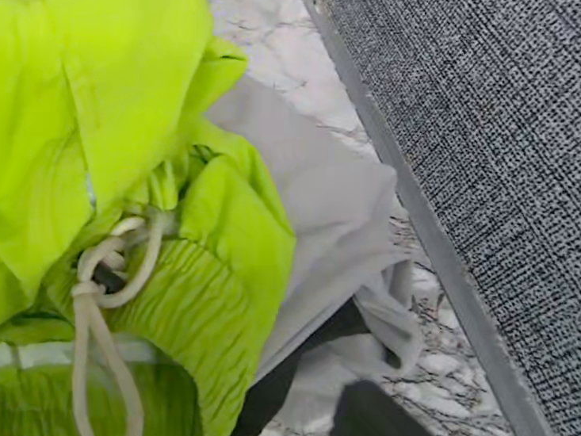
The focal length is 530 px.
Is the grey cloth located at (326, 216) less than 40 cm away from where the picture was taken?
yes
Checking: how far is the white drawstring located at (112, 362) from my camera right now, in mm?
~200 mm
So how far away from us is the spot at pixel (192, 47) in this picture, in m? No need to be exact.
~0.19 m
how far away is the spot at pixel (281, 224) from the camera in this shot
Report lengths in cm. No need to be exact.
~27 cm
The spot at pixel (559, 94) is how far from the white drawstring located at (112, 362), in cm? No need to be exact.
~35 cm
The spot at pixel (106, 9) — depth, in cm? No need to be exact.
~19 cm
